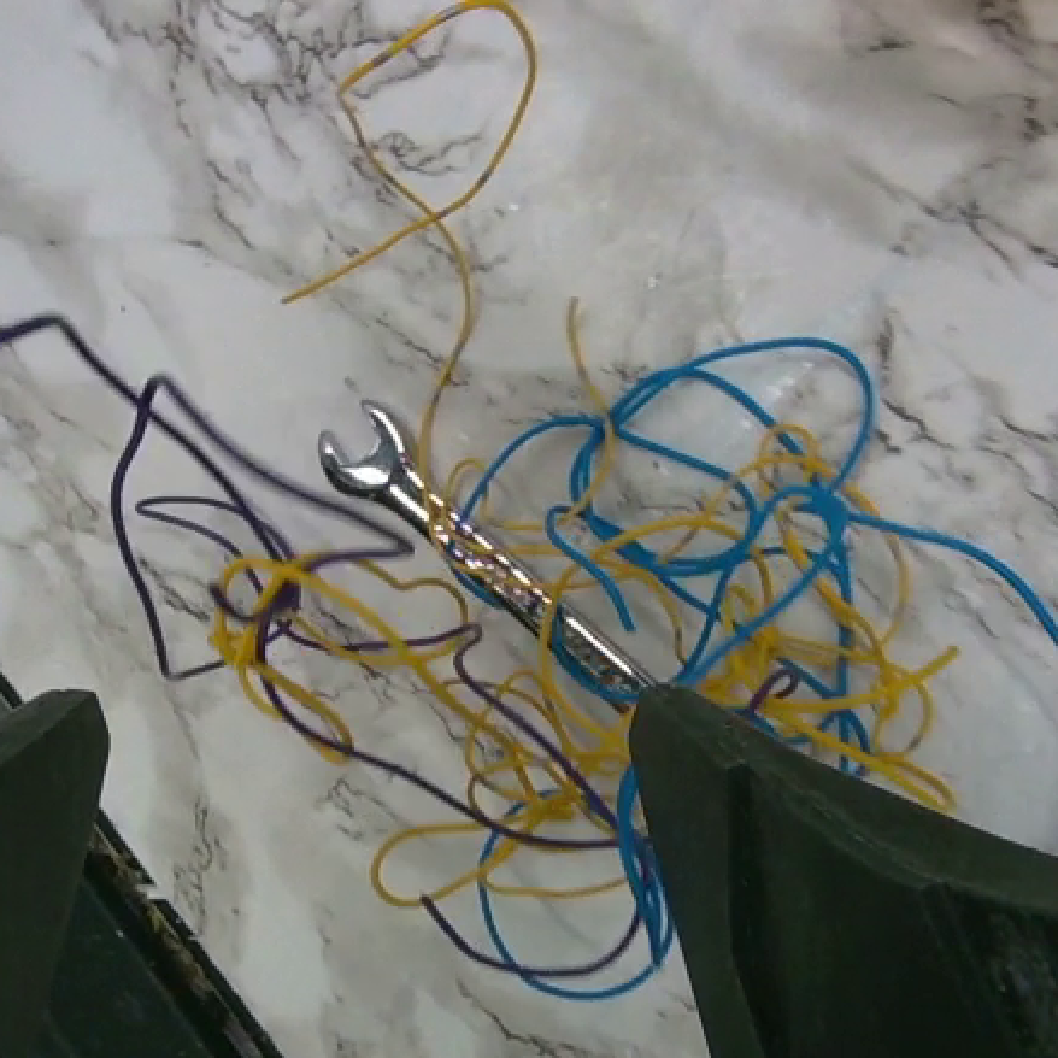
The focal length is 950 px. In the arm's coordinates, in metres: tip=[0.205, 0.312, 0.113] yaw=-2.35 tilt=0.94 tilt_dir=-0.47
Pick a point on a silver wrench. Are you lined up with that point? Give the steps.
Silver wrench: pixel (471, 543)
Spot straight below the gripper: (527, 661)
Gap right in the image ~ -0.014 m
Gap up in the image ~ 0.030 m
Image right, in the arm's axes = (cos(yaw), sin(yaw)) = (cos(-2.35), sin(-2.35)) = (-0.703, -0.711)
Image up, in the arm's axes = (-sin(yaw), cos(yaw)) = (0.711, -0.703)
Move = gap right * image right + gap up * image up = -0.014 * (-0.703, -0.711) + 0.030 * (0.711, -0.703) = (0.031, -0.011) m
Goal = tip + move = (0.205, 0.312) + (0.031, -0.011) = (0.236, 0.301) m
Distance to move = sqrt(0.031**2 + (-0.011)**2) = 0.033 m
Lined up (within 0.02 m)? 0.033 >= 0.02, so no
